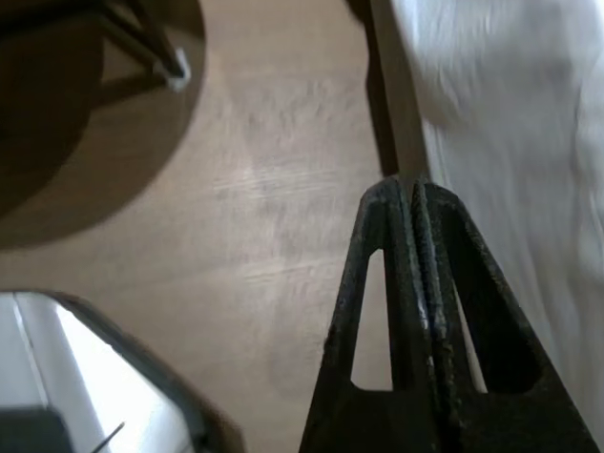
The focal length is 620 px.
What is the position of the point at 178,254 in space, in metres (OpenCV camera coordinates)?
(-0.153, 0.034, 0.783)

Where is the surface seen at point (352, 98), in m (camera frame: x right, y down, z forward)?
(0.068, -0.171, 0.818)

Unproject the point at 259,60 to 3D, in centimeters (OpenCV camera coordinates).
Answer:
(-5.7, -22.4, 82.9)

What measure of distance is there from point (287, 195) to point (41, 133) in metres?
0.329

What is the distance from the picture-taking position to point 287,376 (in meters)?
0.756

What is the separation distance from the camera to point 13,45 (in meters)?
0.837

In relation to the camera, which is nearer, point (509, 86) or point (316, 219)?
point (509, 86)

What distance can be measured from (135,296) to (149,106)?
0.813ft

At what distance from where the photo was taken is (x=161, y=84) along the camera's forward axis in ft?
2.705

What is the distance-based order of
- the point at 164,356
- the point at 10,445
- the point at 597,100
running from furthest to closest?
1. the point at 164,356
2. the point at 10,445
3. the point at 597,100

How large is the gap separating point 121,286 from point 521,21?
2.029 feet

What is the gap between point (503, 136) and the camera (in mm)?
325

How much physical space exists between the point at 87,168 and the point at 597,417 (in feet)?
2.275

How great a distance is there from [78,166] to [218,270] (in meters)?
0.226

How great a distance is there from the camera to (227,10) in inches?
33.20

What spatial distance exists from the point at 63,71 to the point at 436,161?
583 millimetres

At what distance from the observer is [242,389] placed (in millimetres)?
755

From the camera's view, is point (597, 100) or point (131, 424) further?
point (131, 424)

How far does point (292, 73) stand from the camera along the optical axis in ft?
2.707

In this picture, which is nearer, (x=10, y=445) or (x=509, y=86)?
(x=509, y=86)

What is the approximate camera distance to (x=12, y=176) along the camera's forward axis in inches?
31.64

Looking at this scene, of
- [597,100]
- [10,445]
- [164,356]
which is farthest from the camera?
[164,356]

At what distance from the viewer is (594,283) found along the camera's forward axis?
0.255 meters
